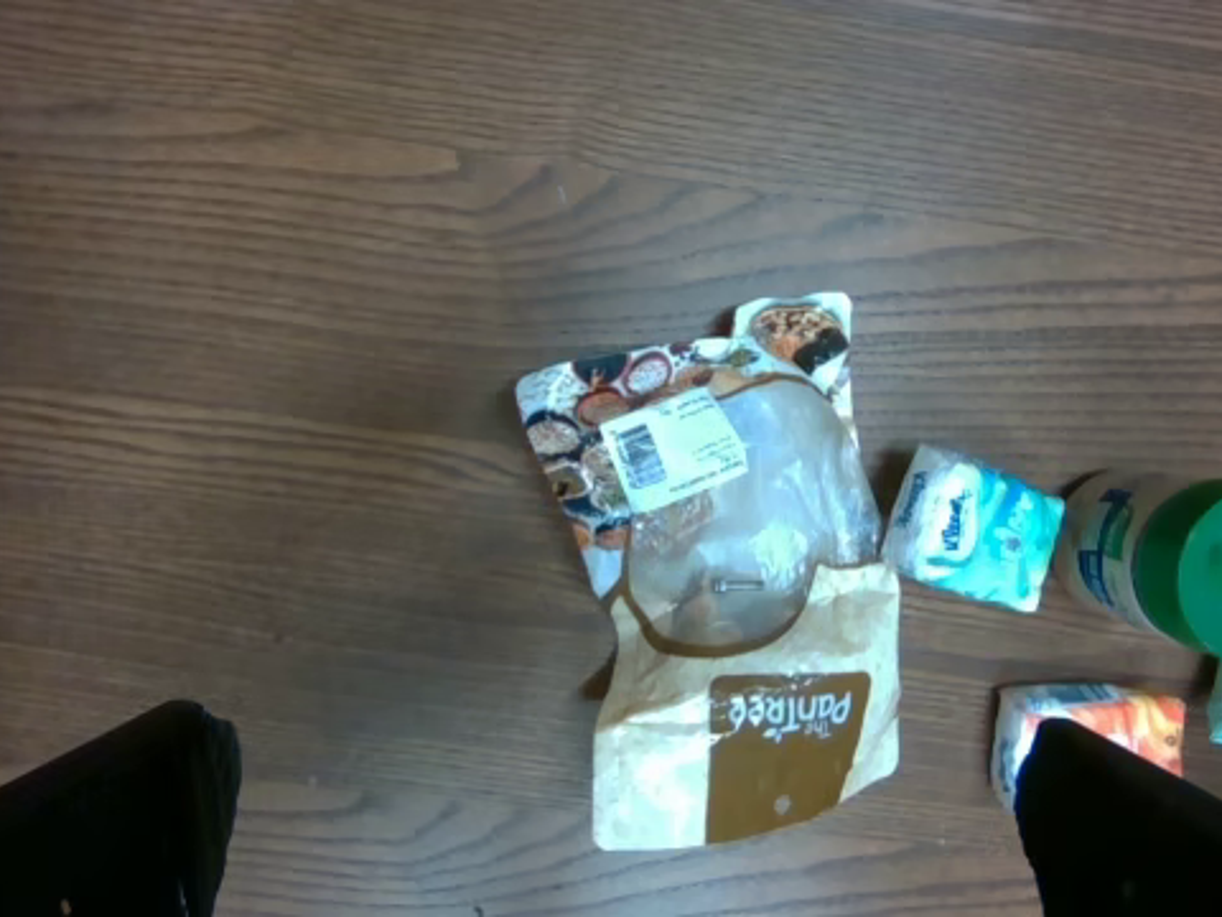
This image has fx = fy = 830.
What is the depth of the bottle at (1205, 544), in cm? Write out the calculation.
Actual size: about 6.3 cm
Opposite edges: (1193, 648), (1214, 479)
Size in the image = sqrt((1214 - 1193)^2 + (648 - 479)^2) = 170 px
Depth = focal length * actual size / size in the image = 830 * 6.3 / 170 = 30.8 cm
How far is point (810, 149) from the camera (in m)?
0.363
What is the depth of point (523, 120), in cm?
35.6
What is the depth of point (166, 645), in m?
0.361
